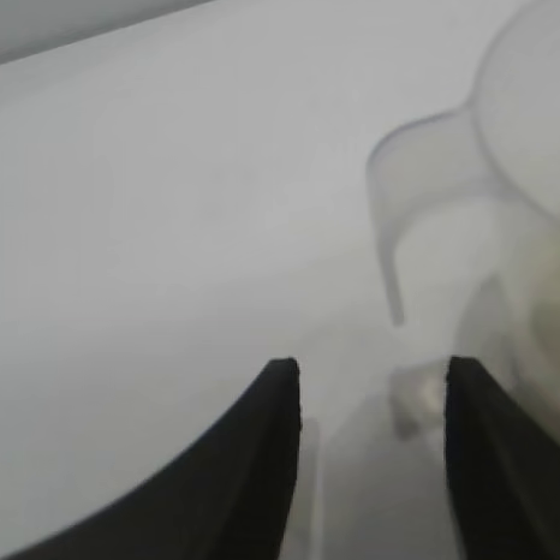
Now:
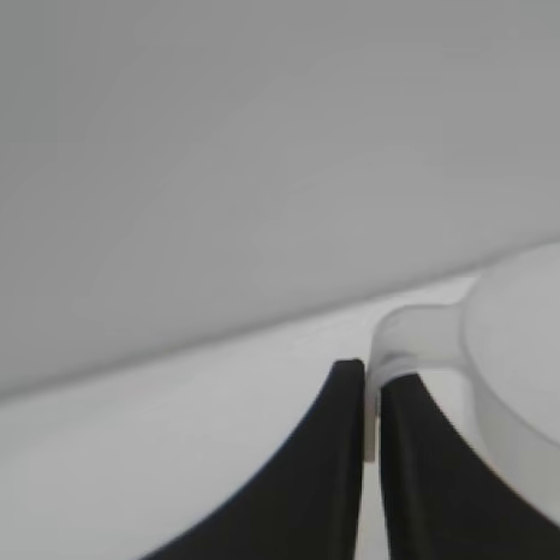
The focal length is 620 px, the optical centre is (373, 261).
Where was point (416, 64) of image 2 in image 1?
out of view
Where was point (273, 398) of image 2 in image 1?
[250, 34]
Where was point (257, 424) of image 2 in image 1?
[231, 59]
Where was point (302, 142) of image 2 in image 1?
out of view
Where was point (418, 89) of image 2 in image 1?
out of view
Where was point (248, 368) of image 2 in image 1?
[216, 9]
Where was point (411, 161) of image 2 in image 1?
out of view
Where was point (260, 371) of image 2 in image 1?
[232, 12]
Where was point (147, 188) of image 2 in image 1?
out of view
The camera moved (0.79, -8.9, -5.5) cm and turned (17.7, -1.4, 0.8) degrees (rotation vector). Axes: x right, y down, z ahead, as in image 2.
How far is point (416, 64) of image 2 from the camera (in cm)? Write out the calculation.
In image 1: out of view, so can't triangulate
Depth by eye ~ 33.6 cm
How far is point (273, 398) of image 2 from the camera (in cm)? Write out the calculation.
In image 1: (250, 34)
Lens distortion: small
Without the rotation = (250, 34) rotated by (-17.7, 1.4, -0.8) degrees = (271, 237)
Disparity in y = 237 - 398 = -161 px
Pixels from centre = 237 - 261 = -24 px
Depth = (focal length * move down - pixels from centre * move ahead) / disparity = (620 * (-8.9) - (-24) * (-5.5)) / (-161) = (-5518 - 132) / (-161) = -5650 / (-161) = 35.1 cm
